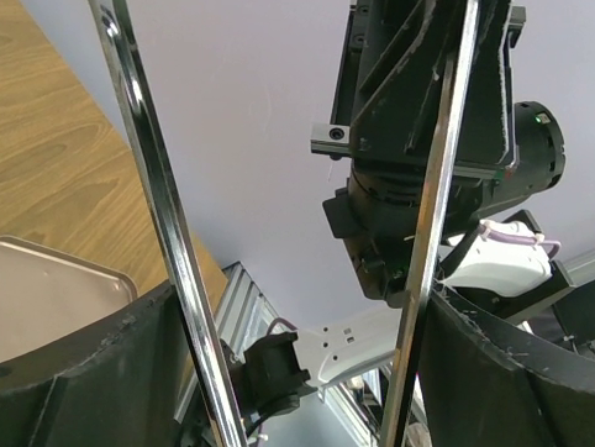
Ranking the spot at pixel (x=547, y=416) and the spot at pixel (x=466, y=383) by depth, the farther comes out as the spot at pixel (x=466, y=383).
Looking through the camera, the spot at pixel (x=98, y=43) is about 74.8 cm away.
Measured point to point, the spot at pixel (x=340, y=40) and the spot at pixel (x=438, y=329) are 68.6 cm apart.
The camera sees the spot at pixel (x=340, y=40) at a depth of 73.0 cm.
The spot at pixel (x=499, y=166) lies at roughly 17.3 cm from the camera.
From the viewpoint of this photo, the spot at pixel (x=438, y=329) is 11.5 cm away.
